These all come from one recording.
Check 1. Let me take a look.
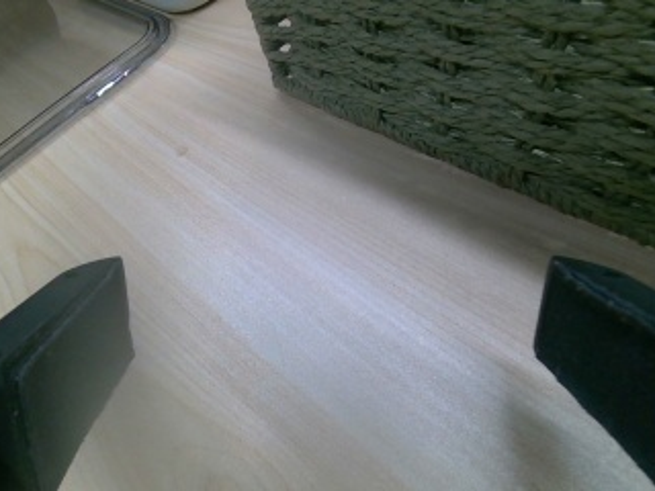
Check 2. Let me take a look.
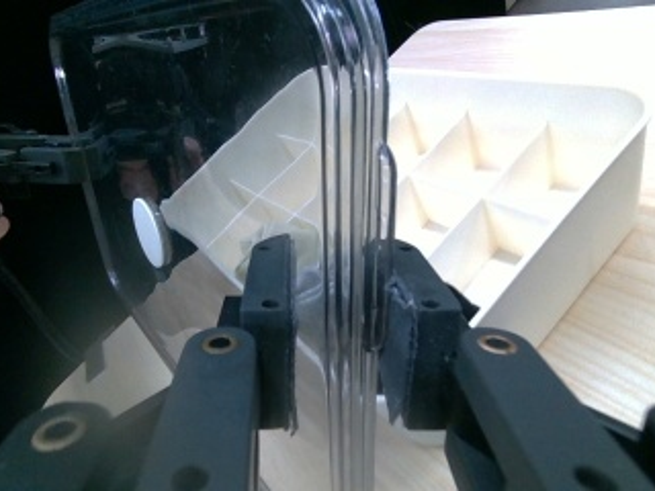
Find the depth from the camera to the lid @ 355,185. Approximately 3 inches
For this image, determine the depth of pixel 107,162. Approximately 11 inches
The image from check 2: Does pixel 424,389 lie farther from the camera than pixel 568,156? No
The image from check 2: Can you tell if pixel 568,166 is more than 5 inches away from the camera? Yes
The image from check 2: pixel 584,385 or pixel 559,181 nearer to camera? Pixel 584,385
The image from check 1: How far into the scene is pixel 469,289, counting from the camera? Approximately 5 inches
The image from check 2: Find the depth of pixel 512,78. Approximately 10 inches
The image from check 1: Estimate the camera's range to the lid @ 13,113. Approximately 10 inches
